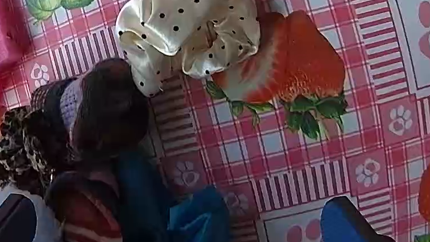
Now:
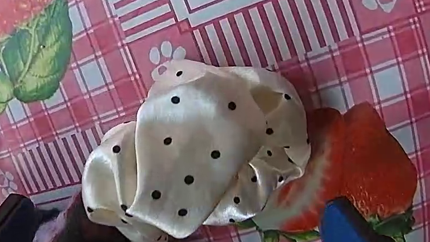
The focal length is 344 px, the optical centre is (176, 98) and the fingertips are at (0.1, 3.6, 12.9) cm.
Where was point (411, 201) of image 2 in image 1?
[342, 87]
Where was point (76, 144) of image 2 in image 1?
[102, 37]
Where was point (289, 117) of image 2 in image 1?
[246, 4]
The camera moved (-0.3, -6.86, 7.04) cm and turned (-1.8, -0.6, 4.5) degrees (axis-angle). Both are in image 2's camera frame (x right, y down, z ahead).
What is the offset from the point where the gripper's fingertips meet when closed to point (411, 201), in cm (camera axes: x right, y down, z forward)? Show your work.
Match in image 1: (342, 87)
Lens distortion: too large to triangulate
Depth: about 12.6 cm
Right of the camera: about 10.8 cm
Down from the camera: about 4.7 cm
Offset = (right, down, depth) - fingertips = (10.8, 4.7, 12.6) - (0.1, 3.6, 12.9) = (10.7, 1.1, -0.3) cm
Would closing now pinch that exact spot? no
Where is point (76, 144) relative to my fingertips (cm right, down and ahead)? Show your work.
Match in image 1: (102, 37)
Lens distortion: small
With the camera's turn undone = (102, 37) rotated by (1.8, 0.6, -4.5) degrees = (100, 32)
Shift in y = 32 - 144 = -112 px
Pixels from centre = 32 - 98 = -66 px
Depth = (focal length * move down - pixels from centre * move ahead) / shift = (344 * (-6.86) - (-66) * 7.04) / (-112) = (-2359.84 - (-464.64)) / (-112) = -1895.2 / (-112) = 16.9 cm
Right of the camera: about -5.2 cm
Down from the camera: about 2.3 cm
Offset = (right, down, depth) - fingertips = (-5.2, 2.3, 16.9) - (0.1, 3.6, 12.9) = (-5.3, -1.3, 4.0) cm
Would closing now pinch that exact spot? no
